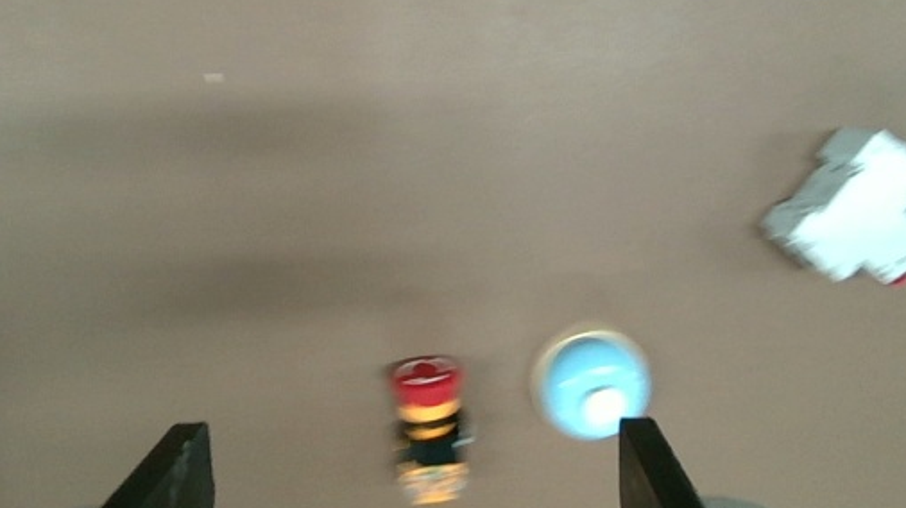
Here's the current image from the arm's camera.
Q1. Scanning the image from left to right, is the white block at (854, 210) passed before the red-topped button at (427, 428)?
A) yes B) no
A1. B

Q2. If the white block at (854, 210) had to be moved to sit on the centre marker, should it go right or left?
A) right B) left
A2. B

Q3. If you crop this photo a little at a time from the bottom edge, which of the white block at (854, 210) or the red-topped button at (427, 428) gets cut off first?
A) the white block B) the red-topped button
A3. B

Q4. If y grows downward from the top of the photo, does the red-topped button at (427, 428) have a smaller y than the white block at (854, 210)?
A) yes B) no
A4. B

